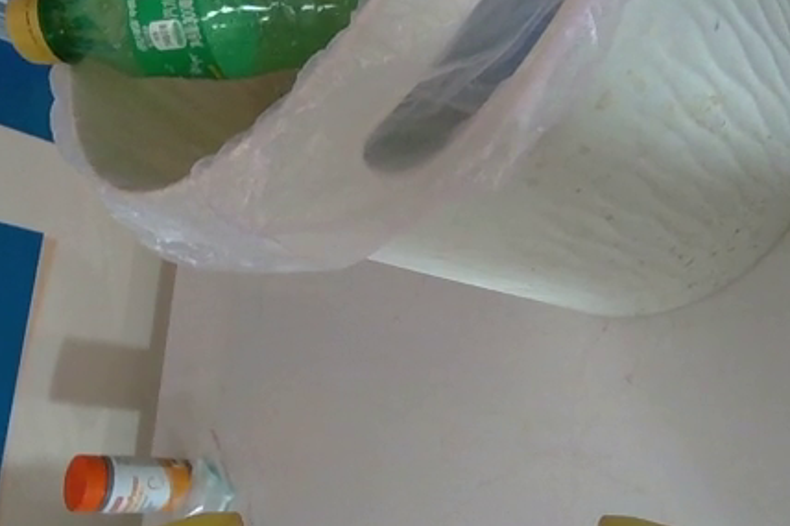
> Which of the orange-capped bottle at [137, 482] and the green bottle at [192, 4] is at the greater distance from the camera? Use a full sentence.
Checking the orange-capped bottle at [137, 482] against the green bottle at [192, 4], the farther from the camera turns out to be the orange-capped bottle.
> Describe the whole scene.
A whitish bin lined with a thin, clear plastic bag fills the upper part of the view, with a green plastic bottle at its opening. A small bottle with an orange cap is at the lower left, and yellow gripper tips show along the bottom edge.
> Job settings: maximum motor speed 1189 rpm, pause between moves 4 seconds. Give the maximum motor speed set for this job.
1189 rpm
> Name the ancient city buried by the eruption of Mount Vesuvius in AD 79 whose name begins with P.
Pompeii
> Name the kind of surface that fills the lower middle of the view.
A plain, pale, smooth surface
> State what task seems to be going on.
Possibly putting bottles in a bin
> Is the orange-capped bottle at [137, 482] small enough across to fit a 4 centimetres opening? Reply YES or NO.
NO.
